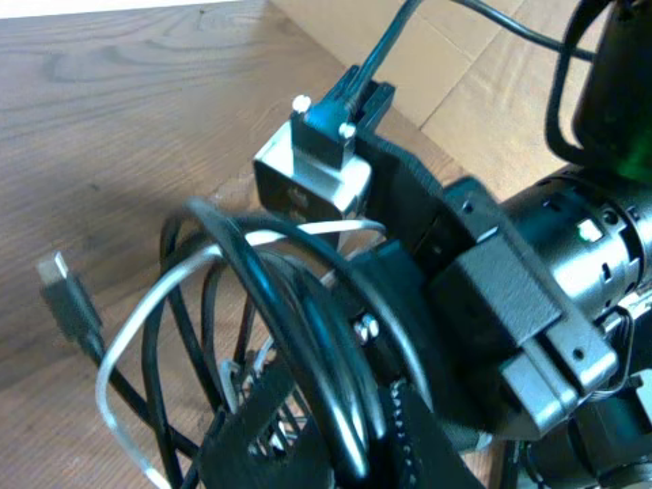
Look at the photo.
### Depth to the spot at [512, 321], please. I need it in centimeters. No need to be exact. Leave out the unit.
10

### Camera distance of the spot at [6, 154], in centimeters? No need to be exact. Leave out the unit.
41

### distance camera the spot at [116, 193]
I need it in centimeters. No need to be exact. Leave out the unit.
45

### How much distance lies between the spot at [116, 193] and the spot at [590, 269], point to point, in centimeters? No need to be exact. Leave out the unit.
43

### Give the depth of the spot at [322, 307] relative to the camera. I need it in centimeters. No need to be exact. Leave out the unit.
9

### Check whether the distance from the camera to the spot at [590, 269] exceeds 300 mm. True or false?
false

